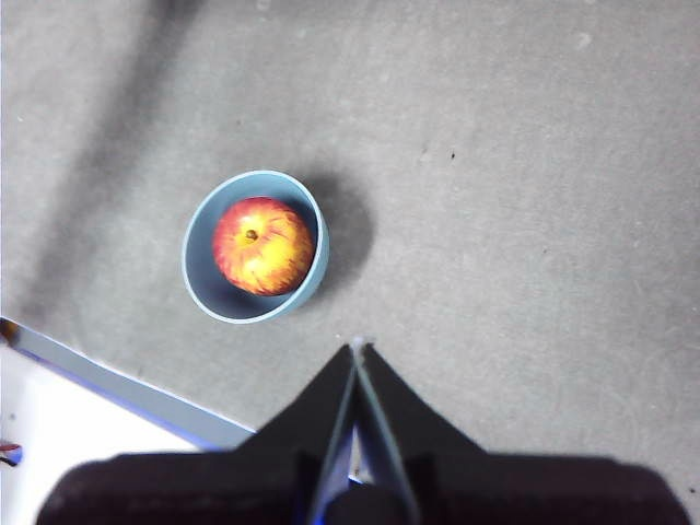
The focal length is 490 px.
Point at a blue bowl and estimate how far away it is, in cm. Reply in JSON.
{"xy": [224, 301], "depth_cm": 39.1}
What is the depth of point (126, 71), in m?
0.56
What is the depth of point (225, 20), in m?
0.52
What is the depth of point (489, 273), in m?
0.36
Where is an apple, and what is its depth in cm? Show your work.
Position in the image: (260, 243)
Endpoints: (242, 288), (284, 203)
Apparent size = √((284 - 242)² + (288 - 203)²) = 95 px
Actual size ≈ 7.2 cm
Depth = focal length × actual size / apparent size = 490 × 7.2 / 95 = 37.1 cm
